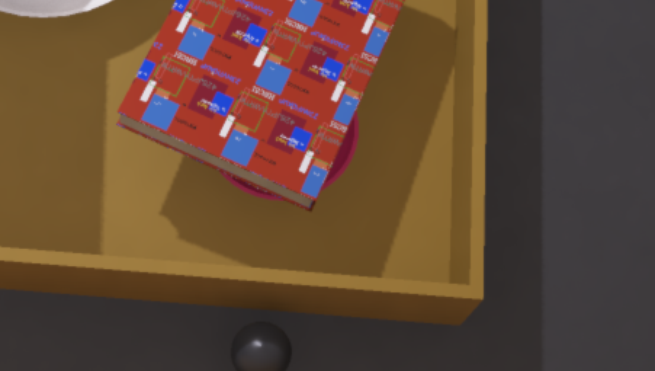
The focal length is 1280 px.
point (272, 217) distance from viewpoint (cm): 88.3
the book @ (272, 42) depth value (cm): 85.3
d(the book @ (272, 42), point (272, 217)) (cm): 12.1
point (228, 352) camera depth (cm): 85.4
sensor-to-point (417, 89) distance (cm): 92.4
lens-to-point (202, 83) distance (cm): 83.4
camera-to-point (437, 138) distance (cm): 91.4
